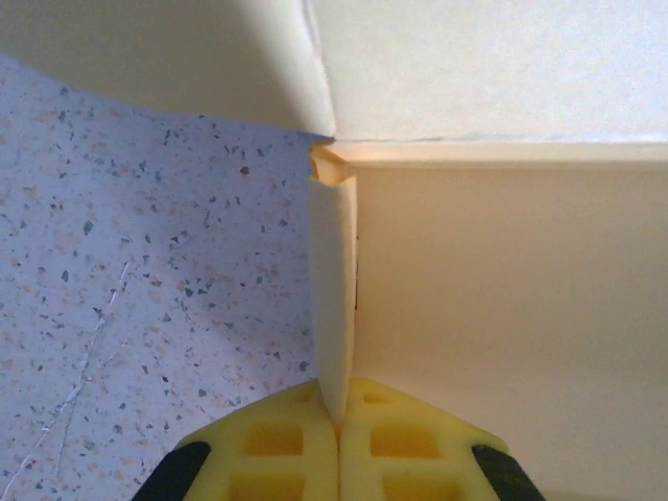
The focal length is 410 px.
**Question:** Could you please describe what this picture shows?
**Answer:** A yellow gripper is closed around the thin upright edge of an open, cream-coloured box resting on a pale speckled surface.

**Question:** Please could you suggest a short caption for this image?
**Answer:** Yellow gripper pinching a box edge

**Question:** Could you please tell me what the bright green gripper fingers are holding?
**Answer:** The gripper fingers are actually yellow, and they are holding the thin edge of a cream-coloured box.

**Question:** Estimate the depth separation of the speckled table @ <147, 293> relative to the box @ <501, 314>.
**Answer:** About 24 millimetres.

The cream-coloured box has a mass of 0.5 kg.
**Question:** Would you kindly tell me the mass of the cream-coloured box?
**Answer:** The cream-coloured box has a mass of 0.5 kg.

